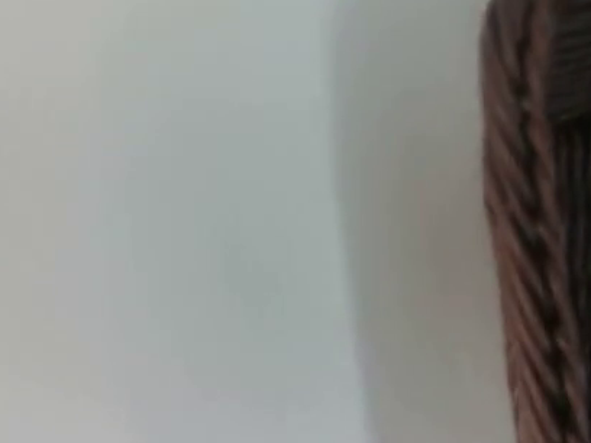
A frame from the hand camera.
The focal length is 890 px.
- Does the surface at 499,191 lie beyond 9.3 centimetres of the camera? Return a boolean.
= true
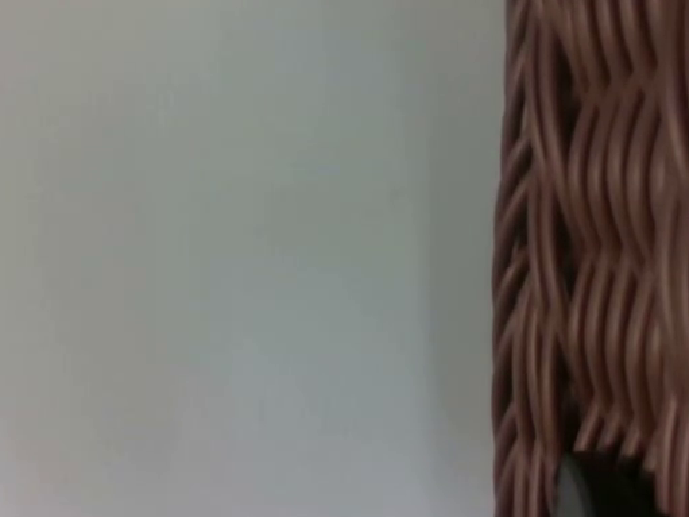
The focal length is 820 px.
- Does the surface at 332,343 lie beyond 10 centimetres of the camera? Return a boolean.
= true
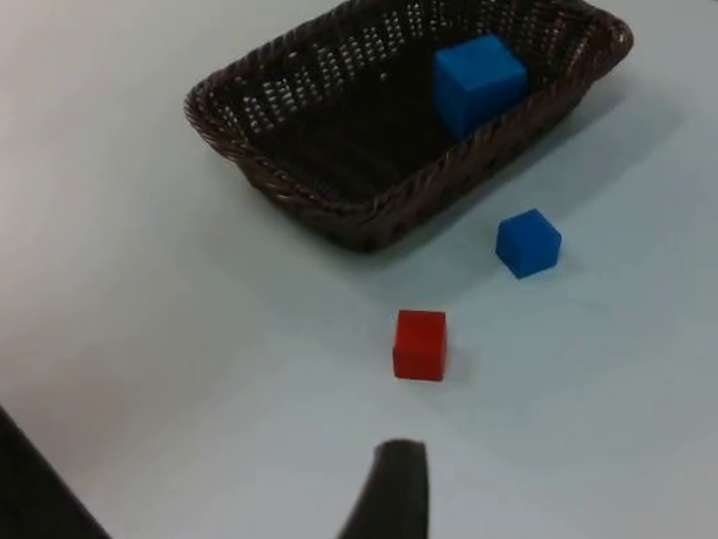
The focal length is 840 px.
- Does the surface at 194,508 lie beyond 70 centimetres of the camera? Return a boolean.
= false
